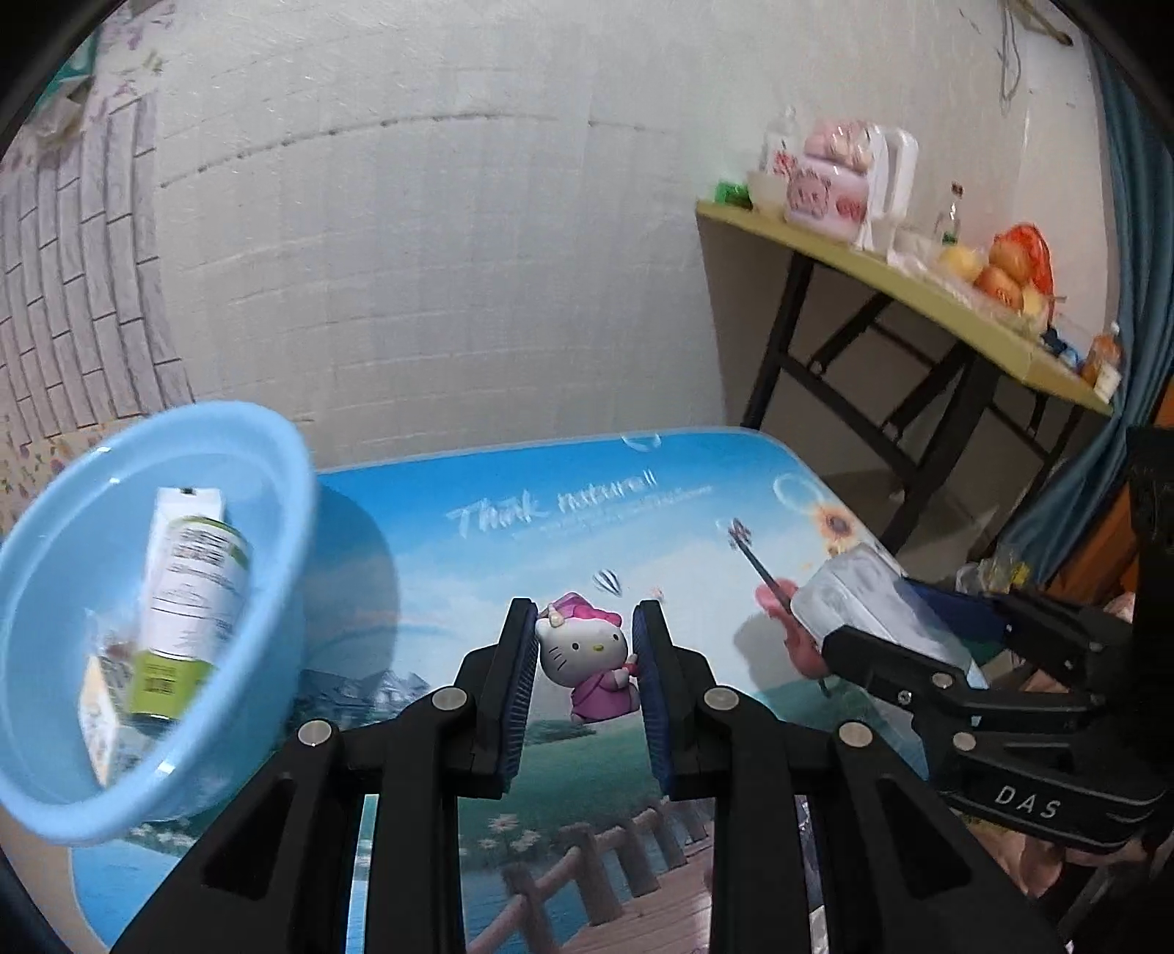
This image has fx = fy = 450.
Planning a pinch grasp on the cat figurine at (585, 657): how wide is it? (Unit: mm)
22 millimeters
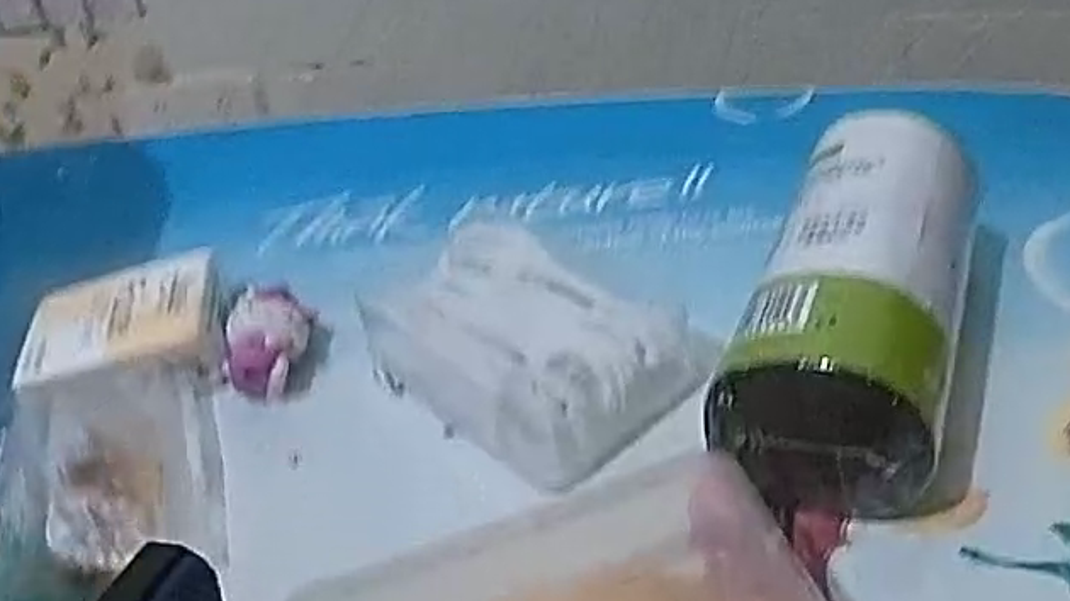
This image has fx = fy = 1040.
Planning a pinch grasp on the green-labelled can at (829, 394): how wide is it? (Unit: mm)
44 millimeters
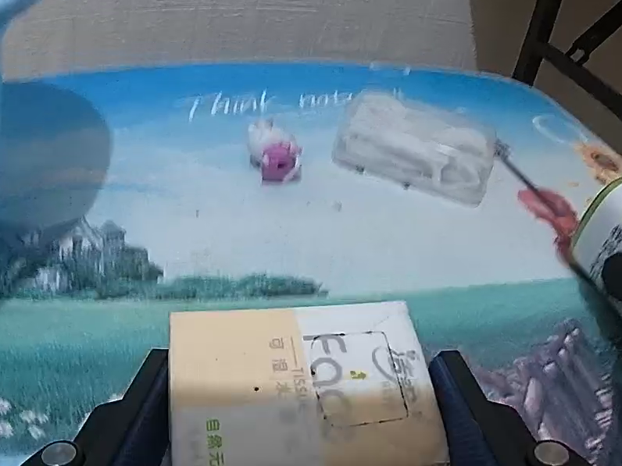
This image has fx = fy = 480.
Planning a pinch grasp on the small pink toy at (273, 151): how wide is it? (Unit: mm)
24 millimeters
